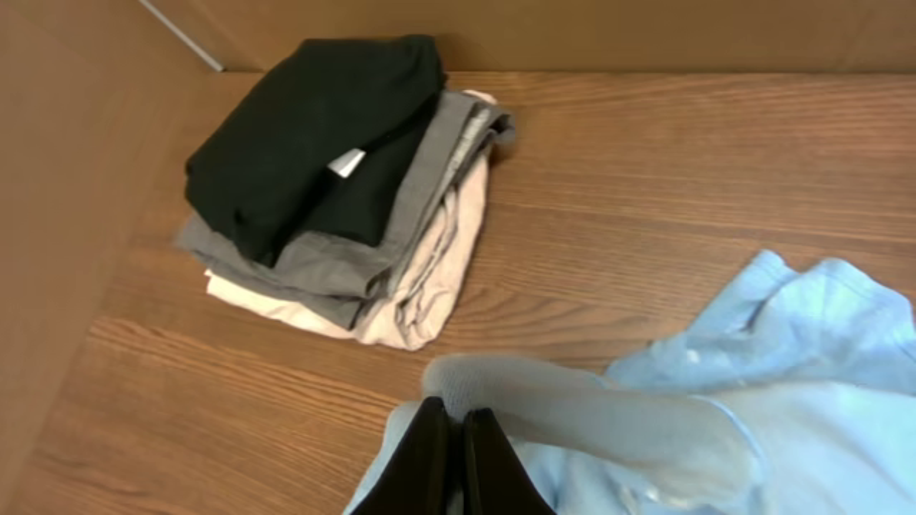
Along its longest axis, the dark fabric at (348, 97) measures 24.7 cm.
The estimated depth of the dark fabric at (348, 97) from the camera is 38.9 cm.
